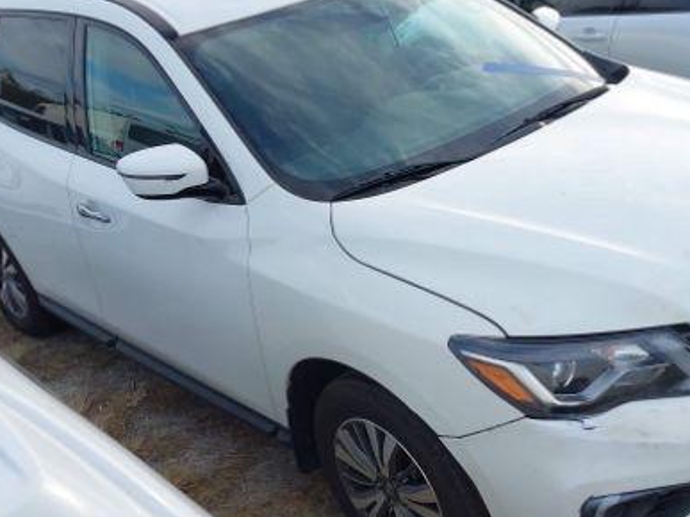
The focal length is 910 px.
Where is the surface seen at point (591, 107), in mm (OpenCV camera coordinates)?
(863, -528, 3175)

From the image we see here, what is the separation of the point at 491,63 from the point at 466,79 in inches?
6.8

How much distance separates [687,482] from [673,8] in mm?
3756

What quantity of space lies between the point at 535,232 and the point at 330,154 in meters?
0.76

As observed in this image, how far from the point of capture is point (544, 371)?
214 centimetres

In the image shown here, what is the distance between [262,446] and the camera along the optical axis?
3.62 metres

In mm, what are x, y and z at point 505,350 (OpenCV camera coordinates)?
(386, 221, 2167)

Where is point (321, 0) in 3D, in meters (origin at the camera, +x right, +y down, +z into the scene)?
(-0.08, -0.92, 3.32)

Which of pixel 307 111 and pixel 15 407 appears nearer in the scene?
pixel 15 407

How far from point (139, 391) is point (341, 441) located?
1.78m

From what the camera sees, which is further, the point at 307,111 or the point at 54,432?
the point at 307,111

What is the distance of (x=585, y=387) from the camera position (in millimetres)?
2137

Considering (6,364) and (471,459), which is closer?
(6,364)

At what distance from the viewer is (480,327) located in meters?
2.21

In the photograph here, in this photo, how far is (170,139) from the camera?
10.1 ft

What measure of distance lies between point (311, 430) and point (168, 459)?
1020mm

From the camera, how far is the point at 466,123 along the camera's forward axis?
302 cm

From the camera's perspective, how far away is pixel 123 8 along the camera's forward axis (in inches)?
129

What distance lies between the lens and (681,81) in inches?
140

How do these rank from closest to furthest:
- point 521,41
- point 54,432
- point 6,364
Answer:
point 54,432, point 6,364, point 521,41

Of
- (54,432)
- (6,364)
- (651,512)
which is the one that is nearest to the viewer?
(54,432)

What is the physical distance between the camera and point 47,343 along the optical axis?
4853mm

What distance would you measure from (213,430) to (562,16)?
3.49m
